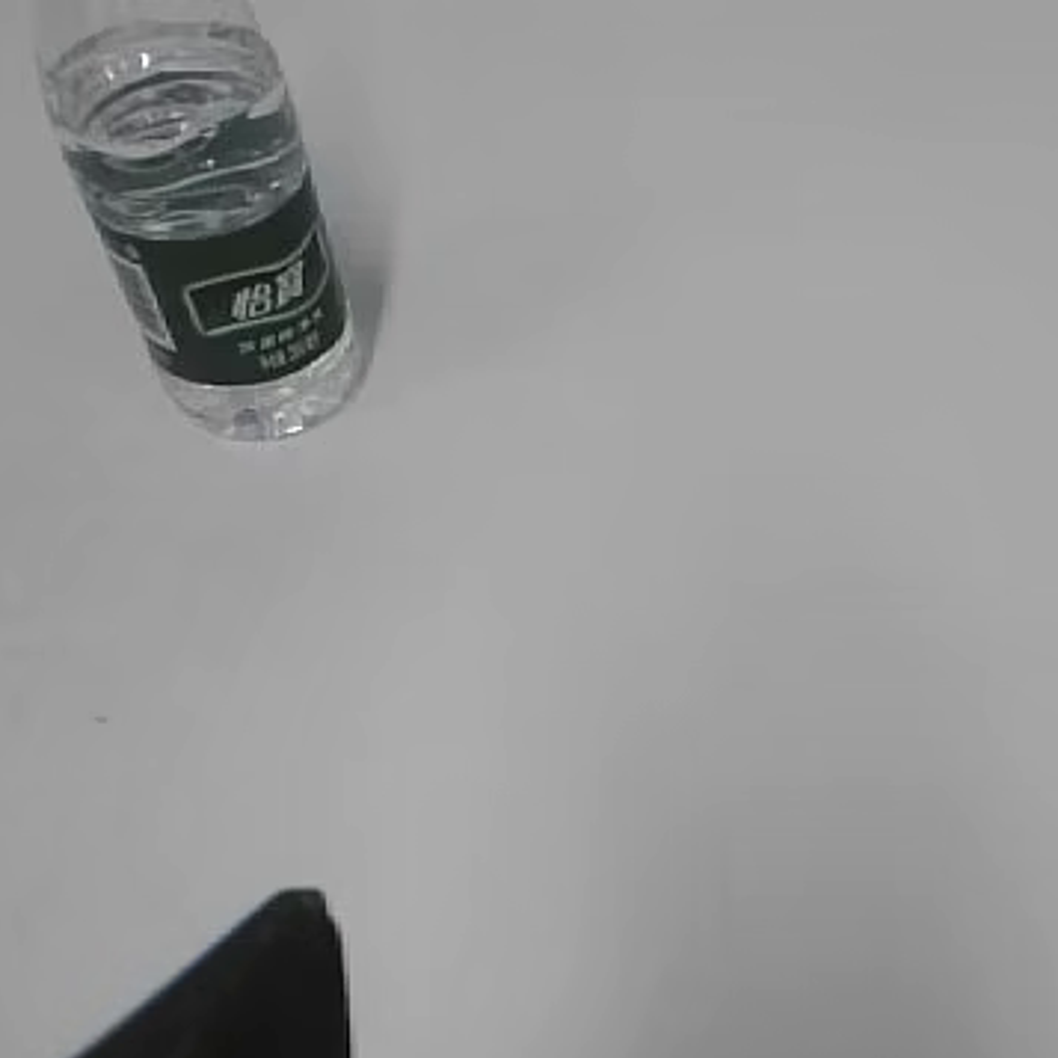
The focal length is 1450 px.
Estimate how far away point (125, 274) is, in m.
0.40
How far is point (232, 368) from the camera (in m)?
0.42
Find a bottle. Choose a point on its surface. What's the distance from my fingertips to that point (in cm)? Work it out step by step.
Where the fingertips would meet: at (721, 962), depth: about 12.1 cm
Bottle: at (211, 235), depth: about 38.1 cm
Forward = object depth - fingertip depth = 38.1 - 12.1 = 26.0 cm
Right of the fingertips: about -13.5 cm
Down from the fingertips: about -13.5 cm
Total distance = sqrt(forward^2 + right^2 + down^2) = sqrt(26.0^2 + (-13.5)^2 + (-13.5)^2) = 32.3 cm
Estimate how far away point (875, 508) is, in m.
0.44
